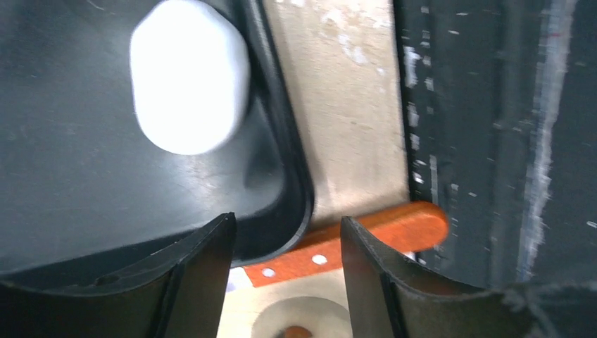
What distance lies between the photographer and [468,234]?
0.175m

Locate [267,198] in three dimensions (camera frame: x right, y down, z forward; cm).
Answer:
(-1.9, 1.5, 16.7)

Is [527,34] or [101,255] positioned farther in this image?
[101,255]

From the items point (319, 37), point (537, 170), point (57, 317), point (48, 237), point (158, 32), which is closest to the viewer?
point (57, 317)

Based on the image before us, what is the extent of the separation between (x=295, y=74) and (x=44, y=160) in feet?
0.454

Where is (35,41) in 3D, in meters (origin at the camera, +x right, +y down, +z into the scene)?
(-0.119, -0.058, 0.133)

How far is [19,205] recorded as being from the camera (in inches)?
6.61

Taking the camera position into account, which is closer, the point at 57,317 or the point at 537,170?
the point at 57,317

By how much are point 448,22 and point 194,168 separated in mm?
138

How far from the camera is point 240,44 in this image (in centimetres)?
12.5

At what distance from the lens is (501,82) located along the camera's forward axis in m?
0.138

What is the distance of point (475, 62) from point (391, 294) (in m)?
0.118

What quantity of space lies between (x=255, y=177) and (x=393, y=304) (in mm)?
109

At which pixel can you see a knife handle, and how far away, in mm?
(408,227), 157 mm

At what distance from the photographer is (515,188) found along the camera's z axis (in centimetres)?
16.1

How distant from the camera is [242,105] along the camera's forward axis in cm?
13.3

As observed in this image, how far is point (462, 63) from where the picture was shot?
0.445ft

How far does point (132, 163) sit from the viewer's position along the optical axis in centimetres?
15.8
